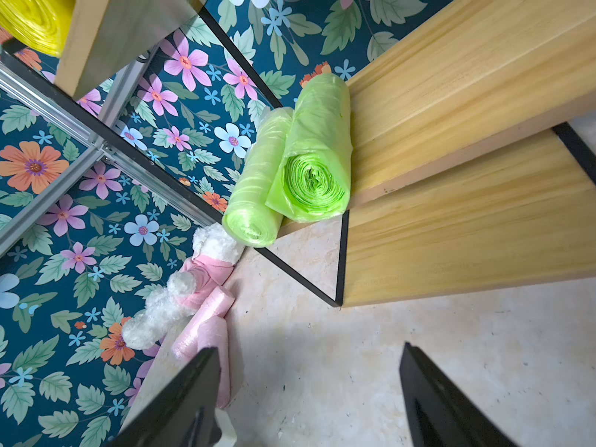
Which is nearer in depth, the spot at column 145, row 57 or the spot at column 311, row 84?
spot at column 311, row 84
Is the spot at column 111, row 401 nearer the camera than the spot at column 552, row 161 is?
no
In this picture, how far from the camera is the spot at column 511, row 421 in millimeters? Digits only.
193
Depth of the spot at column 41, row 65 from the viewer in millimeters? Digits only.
545
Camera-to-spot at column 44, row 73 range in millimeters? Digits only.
562
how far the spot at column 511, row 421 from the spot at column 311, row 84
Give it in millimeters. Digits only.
303
